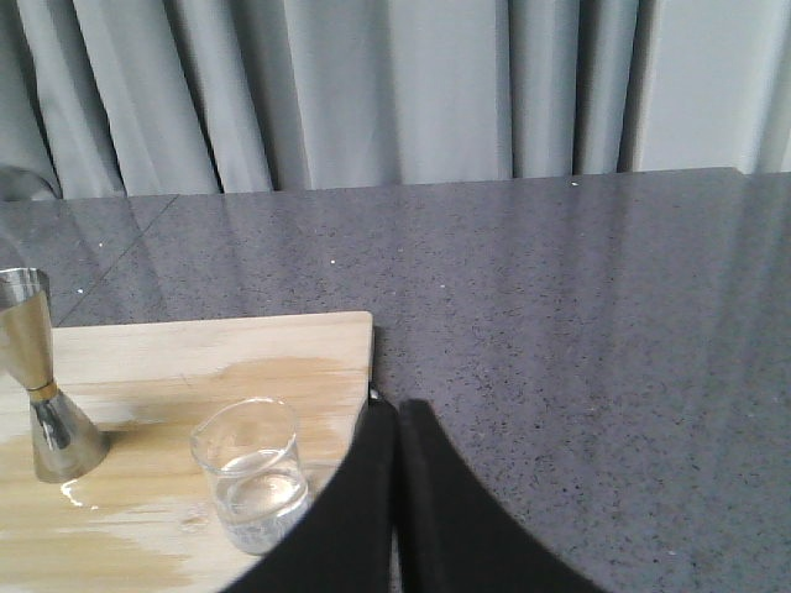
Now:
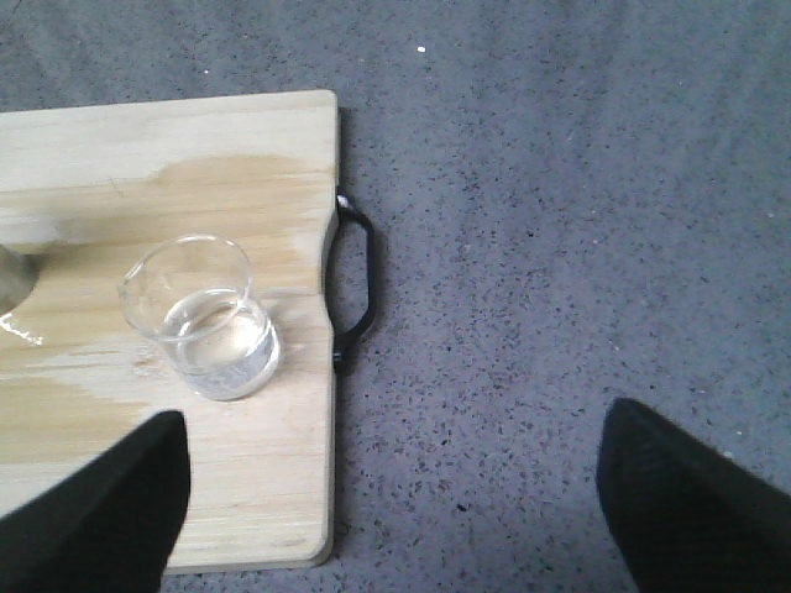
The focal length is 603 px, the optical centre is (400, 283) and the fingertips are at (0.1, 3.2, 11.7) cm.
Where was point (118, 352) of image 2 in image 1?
[169, 511]
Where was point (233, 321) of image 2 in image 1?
[276, 480]
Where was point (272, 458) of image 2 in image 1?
out of view
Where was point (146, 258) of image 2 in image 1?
[216, 416]
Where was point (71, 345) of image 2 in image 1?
[129, 505]
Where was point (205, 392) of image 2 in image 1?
[243, 544]
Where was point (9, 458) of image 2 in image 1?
out of view
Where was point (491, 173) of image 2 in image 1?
[501, 377]
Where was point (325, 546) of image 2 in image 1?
out of view
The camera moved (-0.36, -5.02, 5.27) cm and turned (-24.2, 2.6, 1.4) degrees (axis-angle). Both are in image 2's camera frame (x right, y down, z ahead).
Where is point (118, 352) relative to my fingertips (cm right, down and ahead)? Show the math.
Match in image 1: (169, 511)
Lens distortion: small
With the camera's turn undone = (169, 511) rotated by (24.2, -2.6, -1.4) degrees = (155, 253)
Disparity in y = 253 - 352 = -99 px
Pixels from centre = 253 - 283 = -30 px
Depth = (focal length * move down - pixels from centre * move ahead) / disparity = (603 * (-5.02) - (-30) * 5.27) / (-99) = (-3027.06 - (-158.1)) / (-99) = -2868.96 / (-99) = 29.0 cm
Right of the camera: about -13.4 cm
Down from the camera: about 3.3 cm
Offset = (right, down, depth) - fingertips = (-13.4, 3.3, 29.0) - (0.1, 3.2, 11.7) = (-13.5, 0.1, 17.3) cm
Would the fingertips close on that exact spot? no
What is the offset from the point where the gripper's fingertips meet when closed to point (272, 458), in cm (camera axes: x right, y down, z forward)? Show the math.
Match in image 1: out of view, so can't triangulate
Depth by eye: about 25.0 cm
Right of the camera = (x - centre x) * depth / focal length = (272 - 400) * 25.0 / 603 = -5.3 cm
Down from the camera = (y - centre y) * depth / focal length = (458 - 283) * 25.0 / 603 = 7.3 cm
Offset = (right, down, depth) - fingertips = (-5.3, 7.3, 25.0) - (0.1, 3.2, 11.7) = (-5.4, 4.1, 13.3) cm
Would the fingertips close on that exact spot? no
